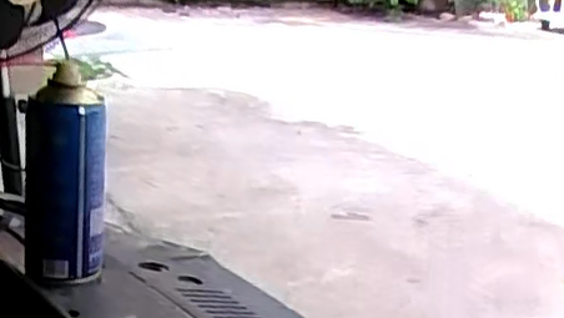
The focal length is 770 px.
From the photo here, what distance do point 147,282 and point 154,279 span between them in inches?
0.51

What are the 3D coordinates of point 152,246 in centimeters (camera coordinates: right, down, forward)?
(-13.6, 9.2, 81.1)

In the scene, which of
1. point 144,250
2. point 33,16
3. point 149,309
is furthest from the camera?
point 33,16

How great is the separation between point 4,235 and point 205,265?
0.649 ft

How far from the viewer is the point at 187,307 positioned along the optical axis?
0.646 metres

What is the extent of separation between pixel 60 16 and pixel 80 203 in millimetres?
1354

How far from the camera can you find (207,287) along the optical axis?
723 millimetres

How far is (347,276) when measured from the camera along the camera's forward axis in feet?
8.656

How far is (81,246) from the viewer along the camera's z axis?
64.9 cm

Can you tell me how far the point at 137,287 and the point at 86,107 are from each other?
16.1 cm

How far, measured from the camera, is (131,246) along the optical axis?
80.6 cm

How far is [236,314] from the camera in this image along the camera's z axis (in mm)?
670

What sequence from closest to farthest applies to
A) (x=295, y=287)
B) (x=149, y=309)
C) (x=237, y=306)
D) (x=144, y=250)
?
(x=149, y=309) → (x=237, y=306) → (x=144, y=250) → (x=295, y=287)

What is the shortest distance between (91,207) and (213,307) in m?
0.137

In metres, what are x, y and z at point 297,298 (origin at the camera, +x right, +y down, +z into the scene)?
(0.051, 0.456, 2.489)

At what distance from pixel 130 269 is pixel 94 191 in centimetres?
10.4

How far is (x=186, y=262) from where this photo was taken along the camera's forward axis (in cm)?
79.2

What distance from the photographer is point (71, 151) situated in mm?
620

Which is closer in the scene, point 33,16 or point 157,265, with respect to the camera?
point 157,265

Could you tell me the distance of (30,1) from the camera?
161.7 centimetres

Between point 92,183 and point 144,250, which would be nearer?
point 92,183

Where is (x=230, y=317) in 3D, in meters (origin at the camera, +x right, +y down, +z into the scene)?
(-0.045, 0.137, 0.661)

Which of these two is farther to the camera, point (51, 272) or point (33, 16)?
point (33, 16)
